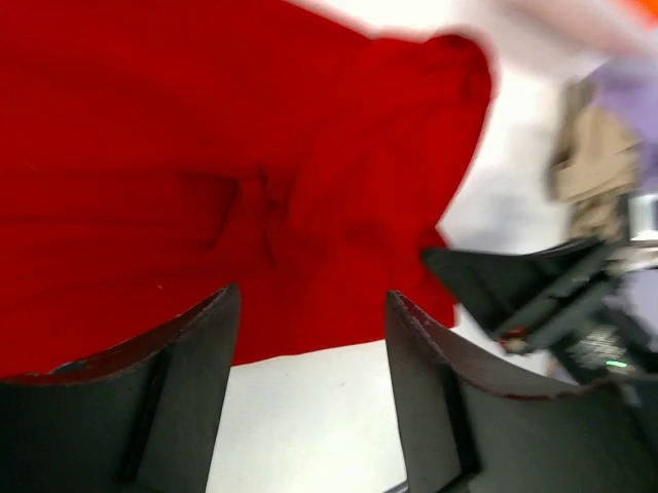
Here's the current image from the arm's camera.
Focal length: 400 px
> Measured only along the gripper's pointing direction, how far away from the fingertips is the red cloth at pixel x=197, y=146? Roughly is fine. Reply in plain English.
Estimated 100 millimeters.
> How far do I shift left or right to line up with the red cloth? Roughly is fine. Reply in plain English.
Roughly 66 millimeters to the left for the red cloth.
